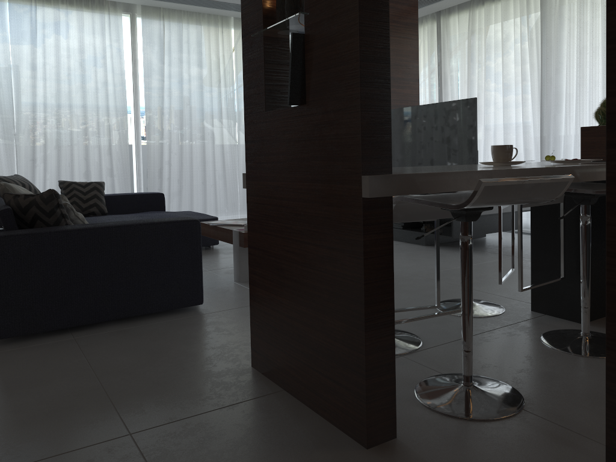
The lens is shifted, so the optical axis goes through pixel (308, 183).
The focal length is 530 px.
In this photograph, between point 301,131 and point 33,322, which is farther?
point 33,322

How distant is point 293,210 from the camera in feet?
5.76

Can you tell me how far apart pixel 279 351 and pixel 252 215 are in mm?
505

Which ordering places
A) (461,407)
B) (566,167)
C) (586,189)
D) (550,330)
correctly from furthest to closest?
(550,330) > (586,189) > (566,167) > (461,407)

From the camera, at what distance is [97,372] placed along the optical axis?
6.79 feet

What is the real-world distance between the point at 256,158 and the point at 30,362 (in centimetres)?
128

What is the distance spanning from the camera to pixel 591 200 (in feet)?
7.17

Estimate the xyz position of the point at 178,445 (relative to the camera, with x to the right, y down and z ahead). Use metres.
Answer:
(-0.37, 0.75, 1.52)

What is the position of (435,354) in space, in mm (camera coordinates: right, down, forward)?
(521, 697, 2164)

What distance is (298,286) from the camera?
1.75 meters

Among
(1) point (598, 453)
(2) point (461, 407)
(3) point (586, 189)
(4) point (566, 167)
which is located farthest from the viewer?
(3) point (586, 189)

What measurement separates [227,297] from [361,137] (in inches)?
78.6

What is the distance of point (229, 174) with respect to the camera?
6.54m

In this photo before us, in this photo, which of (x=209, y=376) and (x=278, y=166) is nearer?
(x=278, y=166)

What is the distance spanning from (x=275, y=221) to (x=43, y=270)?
4.26ft

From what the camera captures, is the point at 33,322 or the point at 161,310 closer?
the point at 33,322

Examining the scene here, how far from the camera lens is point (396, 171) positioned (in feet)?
5.59

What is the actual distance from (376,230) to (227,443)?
0.75 meters

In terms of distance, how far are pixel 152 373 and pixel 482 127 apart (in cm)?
501

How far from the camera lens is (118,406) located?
5.81 ft

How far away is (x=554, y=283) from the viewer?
103 inches

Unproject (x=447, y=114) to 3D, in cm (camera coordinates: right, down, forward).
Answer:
(123, -61, 470)

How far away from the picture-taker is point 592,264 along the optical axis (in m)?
2.54
